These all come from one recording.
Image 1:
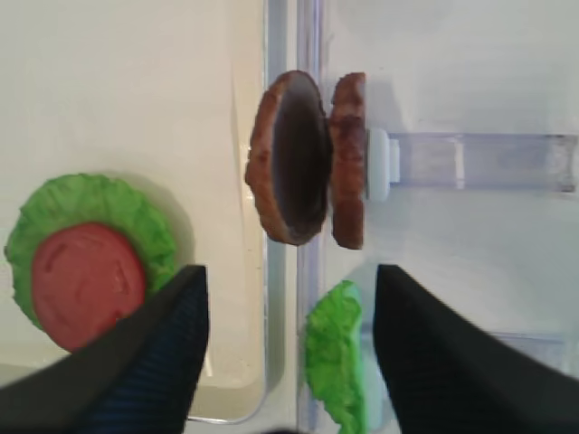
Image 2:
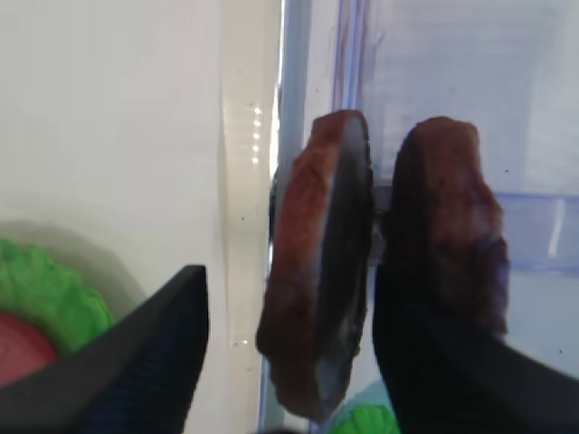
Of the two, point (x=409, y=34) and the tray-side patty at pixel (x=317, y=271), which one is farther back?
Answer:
point (x=409, y=34)
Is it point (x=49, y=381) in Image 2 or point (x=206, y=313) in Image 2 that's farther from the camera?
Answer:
point (x=206, y=313) in Image 2
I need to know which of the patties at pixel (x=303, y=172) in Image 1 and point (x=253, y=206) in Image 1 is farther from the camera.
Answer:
point (x=253, y=206) in Image 1
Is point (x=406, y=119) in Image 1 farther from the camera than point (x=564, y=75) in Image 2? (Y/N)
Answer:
Y
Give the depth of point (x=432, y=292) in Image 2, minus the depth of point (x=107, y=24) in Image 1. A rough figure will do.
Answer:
-8 inches
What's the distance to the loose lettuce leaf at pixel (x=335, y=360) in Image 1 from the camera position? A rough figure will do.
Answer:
approximately 11 inches
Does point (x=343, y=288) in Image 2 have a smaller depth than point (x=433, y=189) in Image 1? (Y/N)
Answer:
Y
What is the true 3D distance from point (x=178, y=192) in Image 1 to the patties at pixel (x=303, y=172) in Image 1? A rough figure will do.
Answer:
approximately 4 inches
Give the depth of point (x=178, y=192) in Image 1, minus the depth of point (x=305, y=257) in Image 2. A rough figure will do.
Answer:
8 inches
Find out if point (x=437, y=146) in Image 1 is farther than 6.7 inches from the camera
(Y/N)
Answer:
Y
